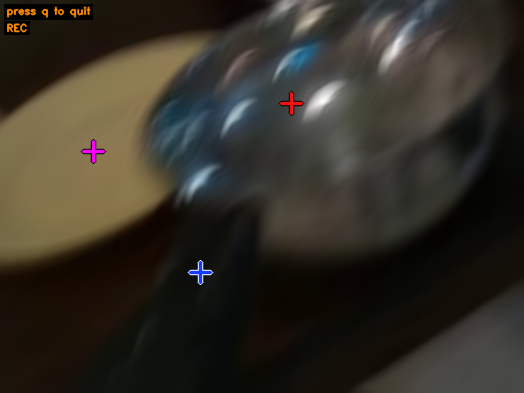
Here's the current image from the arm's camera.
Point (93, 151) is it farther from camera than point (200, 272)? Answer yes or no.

Yes

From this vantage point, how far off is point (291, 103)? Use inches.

15.5 inches

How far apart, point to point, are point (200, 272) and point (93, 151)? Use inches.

17.7 inches

